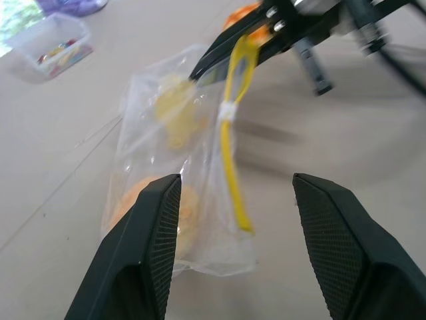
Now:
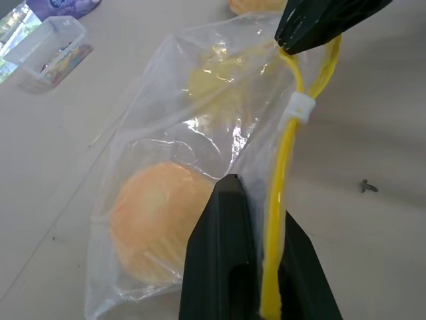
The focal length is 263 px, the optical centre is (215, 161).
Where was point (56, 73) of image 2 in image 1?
[54, 66]
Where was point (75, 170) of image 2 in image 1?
[68, 159]
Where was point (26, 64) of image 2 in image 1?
[24, 50]
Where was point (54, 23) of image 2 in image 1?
[59, 21]
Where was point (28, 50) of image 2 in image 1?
[29, 39]
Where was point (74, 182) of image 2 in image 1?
[66, 169]
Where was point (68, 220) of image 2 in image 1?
[58, 201]
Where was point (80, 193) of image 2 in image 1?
[71, 180]
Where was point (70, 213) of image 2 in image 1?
[61, 195]
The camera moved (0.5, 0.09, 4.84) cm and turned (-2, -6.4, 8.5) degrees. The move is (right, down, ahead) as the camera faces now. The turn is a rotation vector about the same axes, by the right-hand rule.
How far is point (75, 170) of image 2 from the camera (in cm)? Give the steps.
Match in image 1: (68, 159)
Lens distortion: small
Without the rotation = (68, 159) rotated by (2, 6.4, -8.5) degrees = (105, 169)
Shift in x = 105 - 75 = 30 px
Pixels from centre = 105 - 215 = -110 px
Depth = (focal length * move right - pixels from centre * move ahead) / shift = (263 * 0.5 - (-110) * 4.84) / 30 = (131.5 - (-532.4)) / 30 = 663.9 / 30 = 22.1 cm
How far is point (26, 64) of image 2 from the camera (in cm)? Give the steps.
Match in image 1: (24, 50)
Lens distortion: too large to triangulate
Depth by eye: about 38.0 cm
